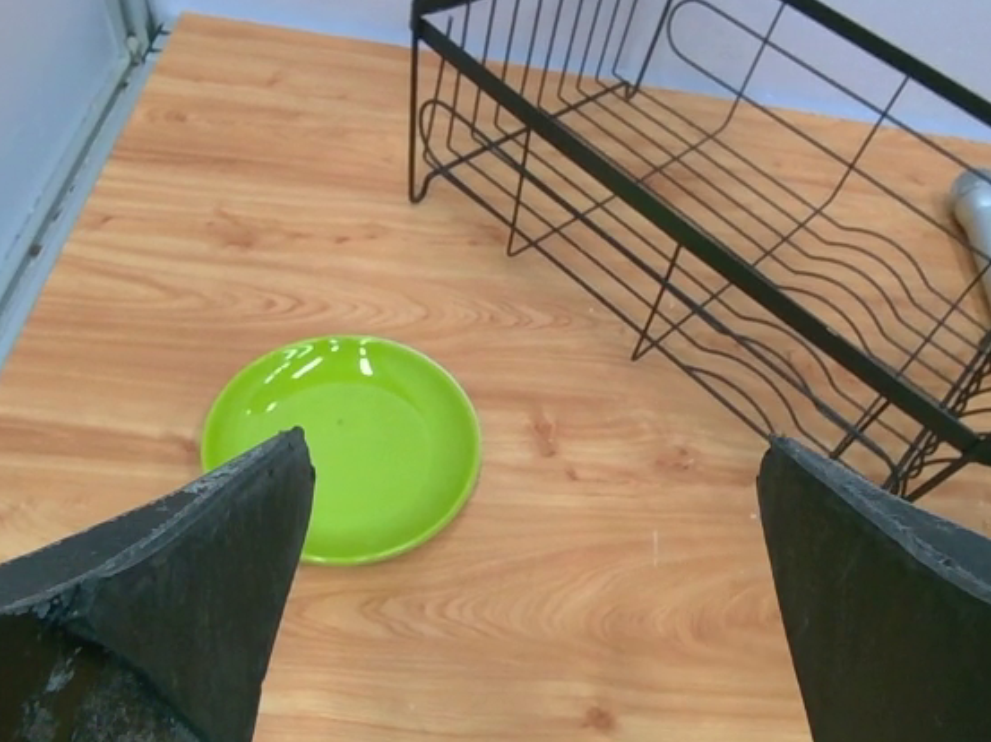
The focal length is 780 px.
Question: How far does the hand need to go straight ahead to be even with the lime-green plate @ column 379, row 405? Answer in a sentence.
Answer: The fingertips would draw even with the lime-green plate after a forward move of 193 millimetres.

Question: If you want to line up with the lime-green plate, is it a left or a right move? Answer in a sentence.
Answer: With the gripper as reference, the lime-green plate sits to the left.

